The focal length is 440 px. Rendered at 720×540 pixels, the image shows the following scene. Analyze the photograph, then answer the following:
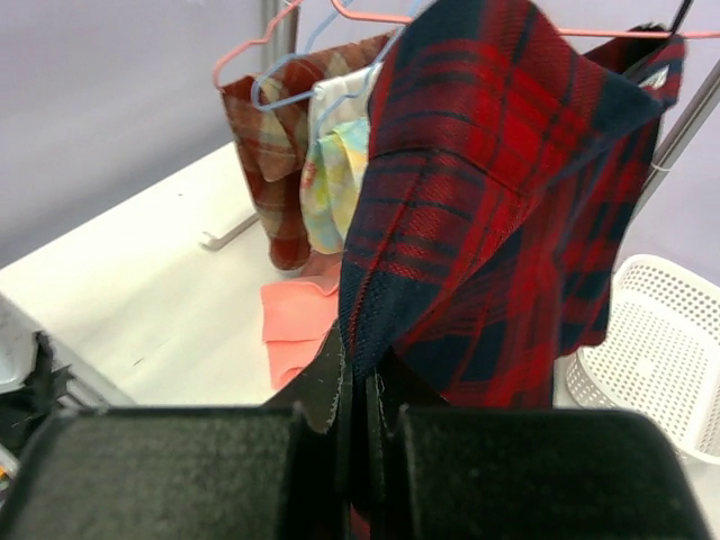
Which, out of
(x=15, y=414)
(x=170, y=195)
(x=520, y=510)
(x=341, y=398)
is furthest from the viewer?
(x=170, y=195)

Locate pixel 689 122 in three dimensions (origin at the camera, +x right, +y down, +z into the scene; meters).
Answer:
(0.305, -0.144, 0.410)

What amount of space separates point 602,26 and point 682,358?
551 millimetres

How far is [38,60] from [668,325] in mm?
1088

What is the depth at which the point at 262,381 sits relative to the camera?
608mm

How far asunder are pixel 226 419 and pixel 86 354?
68.1 cm

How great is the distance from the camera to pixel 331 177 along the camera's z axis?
49.4 cm

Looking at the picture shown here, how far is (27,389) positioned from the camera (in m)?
0.427

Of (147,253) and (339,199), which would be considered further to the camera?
(147,253)

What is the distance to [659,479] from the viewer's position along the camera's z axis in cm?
3.1

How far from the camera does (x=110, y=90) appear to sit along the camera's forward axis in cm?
71.0

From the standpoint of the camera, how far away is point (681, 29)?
59.7 centimetres

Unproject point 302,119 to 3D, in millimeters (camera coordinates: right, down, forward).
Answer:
(-71, -177, 502)

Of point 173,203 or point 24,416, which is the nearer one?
point 24,416

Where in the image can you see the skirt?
[495, 191]

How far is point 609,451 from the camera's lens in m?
0.032

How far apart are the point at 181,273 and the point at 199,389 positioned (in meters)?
0.210

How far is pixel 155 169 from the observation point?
87.6 centimetres
